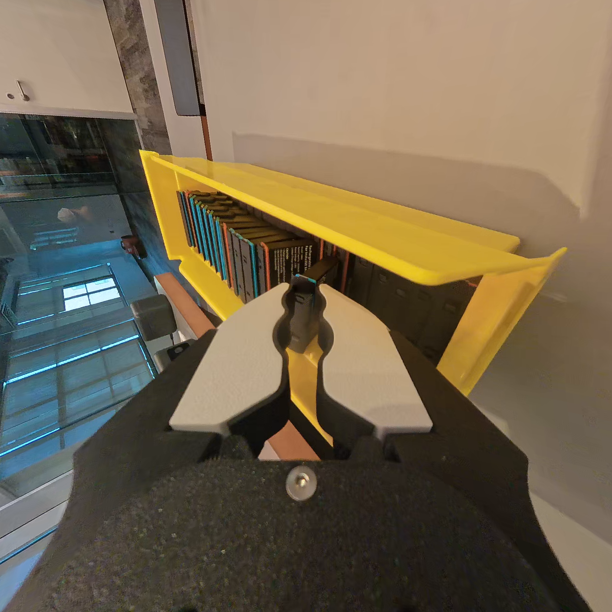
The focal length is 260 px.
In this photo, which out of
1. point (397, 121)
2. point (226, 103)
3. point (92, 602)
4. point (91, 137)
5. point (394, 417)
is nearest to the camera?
point (92, 602)

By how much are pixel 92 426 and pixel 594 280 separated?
529.7cm

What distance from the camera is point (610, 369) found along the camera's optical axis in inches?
4.59

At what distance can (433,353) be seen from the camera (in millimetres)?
136

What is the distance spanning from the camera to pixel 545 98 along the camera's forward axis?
0.105 meters

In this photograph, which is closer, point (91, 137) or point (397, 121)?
point (397, 121)

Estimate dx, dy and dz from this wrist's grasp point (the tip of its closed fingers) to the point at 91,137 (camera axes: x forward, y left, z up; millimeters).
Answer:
(3643, 3169, 2479)

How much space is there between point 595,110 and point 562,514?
211mm

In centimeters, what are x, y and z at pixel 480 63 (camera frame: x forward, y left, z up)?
(11.6, -7.9, 11.0)

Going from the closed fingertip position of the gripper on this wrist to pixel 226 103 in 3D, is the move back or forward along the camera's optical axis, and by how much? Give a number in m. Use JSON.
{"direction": "forward", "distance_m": 0.137}

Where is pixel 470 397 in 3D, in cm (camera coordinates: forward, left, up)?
(17.4, -11.2, -6.2)

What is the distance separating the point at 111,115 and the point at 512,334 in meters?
4.123

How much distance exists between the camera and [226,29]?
0.788ft

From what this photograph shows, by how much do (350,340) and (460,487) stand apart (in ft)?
0.157

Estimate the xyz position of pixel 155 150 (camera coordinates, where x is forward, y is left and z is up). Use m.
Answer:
(2.825, 1.661, 1.713)

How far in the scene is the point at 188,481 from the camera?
4.9 cm

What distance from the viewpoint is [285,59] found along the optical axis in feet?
0.656

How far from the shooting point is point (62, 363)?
4.635 m

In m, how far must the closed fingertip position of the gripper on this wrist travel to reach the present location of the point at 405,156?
0.102

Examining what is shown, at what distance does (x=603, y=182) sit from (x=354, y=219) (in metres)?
0.098

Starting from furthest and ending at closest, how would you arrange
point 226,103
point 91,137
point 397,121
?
point 91,137 → point 226,103 → point 397,121

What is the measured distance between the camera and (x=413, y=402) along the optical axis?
0.228 feet

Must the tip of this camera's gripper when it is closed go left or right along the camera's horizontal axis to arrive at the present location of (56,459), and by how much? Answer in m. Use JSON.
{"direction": "left", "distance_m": 3.000}

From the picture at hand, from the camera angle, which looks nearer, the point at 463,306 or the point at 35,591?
the point at 35,591

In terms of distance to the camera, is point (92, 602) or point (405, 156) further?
point (405, 156)

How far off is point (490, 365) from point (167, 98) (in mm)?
544

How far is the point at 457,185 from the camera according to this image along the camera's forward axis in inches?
5.48
